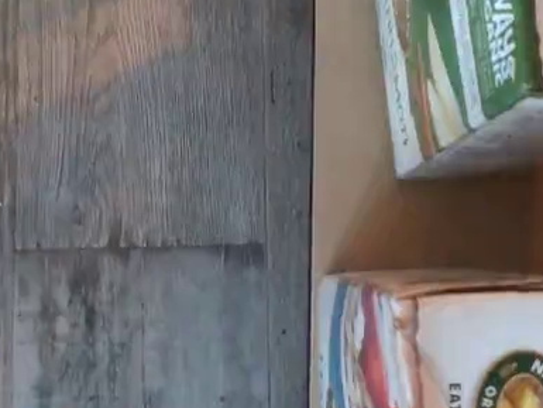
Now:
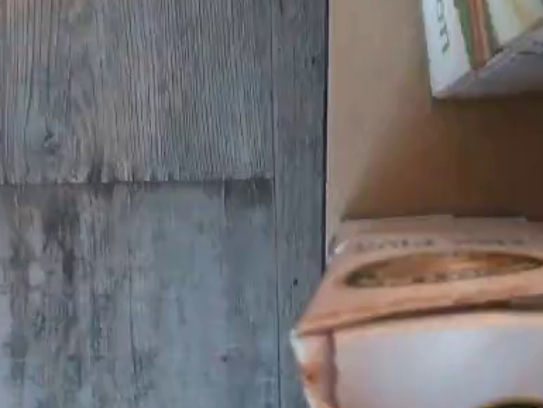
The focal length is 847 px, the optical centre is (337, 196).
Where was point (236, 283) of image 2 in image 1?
[233, 332]
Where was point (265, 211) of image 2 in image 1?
[259, 271]
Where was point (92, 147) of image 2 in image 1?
[112, 217]
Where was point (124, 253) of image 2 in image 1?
[138, 307]
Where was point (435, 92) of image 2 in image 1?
[399, 174]
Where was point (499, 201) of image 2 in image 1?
[451, 261]
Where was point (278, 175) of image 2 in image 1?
[269, 241]
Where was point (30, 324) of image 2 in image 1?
[55, 369]
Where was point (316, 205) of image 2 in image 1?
[301, 266]
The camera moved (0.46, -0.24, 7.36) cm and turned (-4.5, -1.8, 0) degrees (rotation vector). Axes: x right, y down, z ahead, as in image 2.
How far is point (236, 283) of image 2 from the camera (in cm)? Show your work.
Match in image 1: (233, 332)
Lens distortion: small
Corrected for the turn = (233, 332) rotated by (4.5, 1.8, 0) degrees = (261, 264)
Disparity in x = 261 − 236 = 25 px
Pixels from centre = 261 − 337 = -76 px
Depth = (focal length × move right − pixels from centre × move ahead) / disparity = (847 × 0.46 − (-76) × 7.36) / 25 = (389.62 − (-559.36)) / 25 = 948.98 / 25 = 38.0 cm
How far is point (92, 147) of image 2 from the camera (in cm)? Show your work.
Match in image 1: (112, 217)
Lens distortion: small
Corrected for the turn = (112, 217) rotated by (4.5, 1.8, 0) degrees = (140, 151)
Disparity in x = 140 − 92 = 48 px
Pixels from centre = 140 − 337 = -197 px
Depth = (focal length × move right − pixels from centre × move ahead) / disparity = (847 × 0.46 − (-197) × 7.36) / 48 = (389.62 − (-1449.92)) / 48 = 1839.54 / 48 = 38.3 cm
